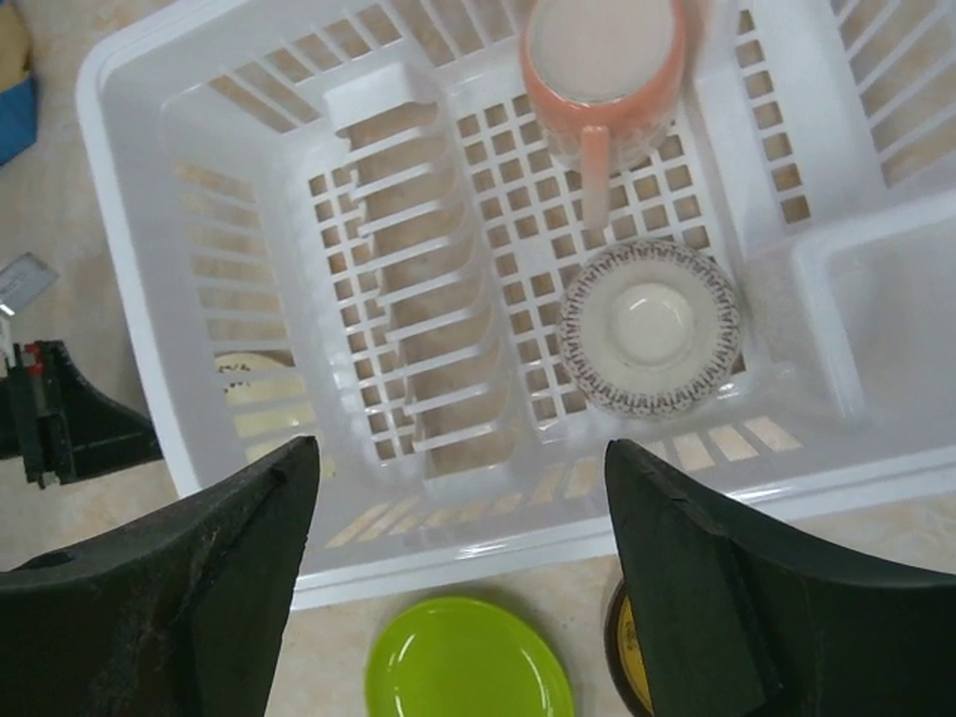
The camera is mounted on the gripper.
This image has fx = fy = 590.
Seen from the wrist camera, the cream plate located at (649, 329) is offset from the fingertips by 97 mm right.
The off-center distance of the lime-green plate located at (456, 656) from the gripper centerline is 11 mm left.
From the fingertips, the distance to the cup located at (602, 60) comes to 228 mm.
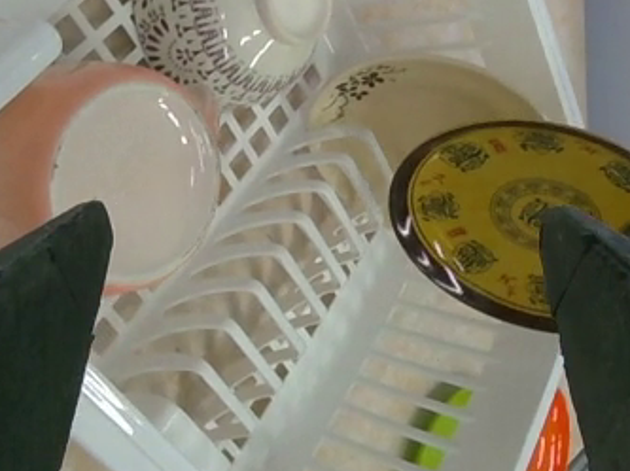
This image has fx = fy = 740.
Seen from the wrist camera, the small white patterned bowl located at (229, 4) is offset from the fingertips by 46 mm left.
The off-center distance of the brown-yellow plate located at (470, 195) from the gripper centerline is 74 mm right.
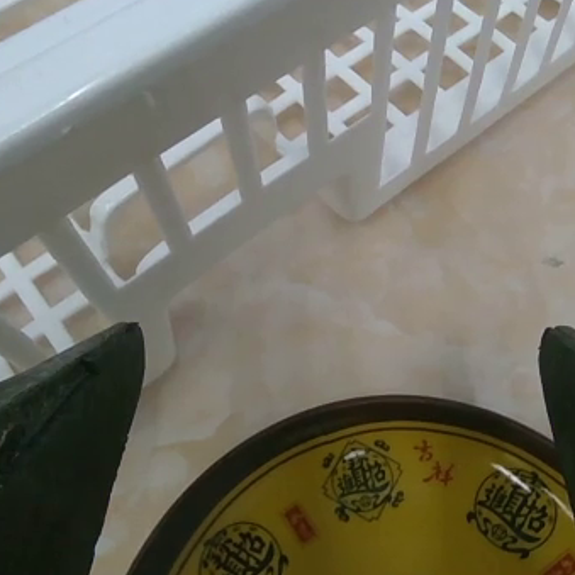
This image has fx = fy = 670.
Seen from the wrist camera, the brown-yellow plate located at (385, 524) is offset from the fingertips by 12 mm right.
